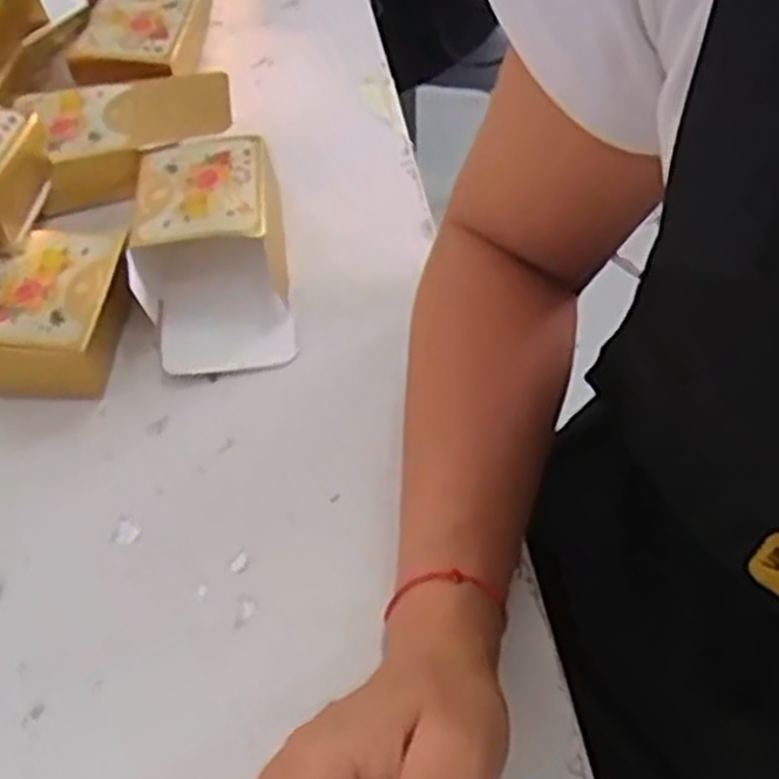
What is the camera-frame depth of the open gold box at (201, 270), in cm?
49.5
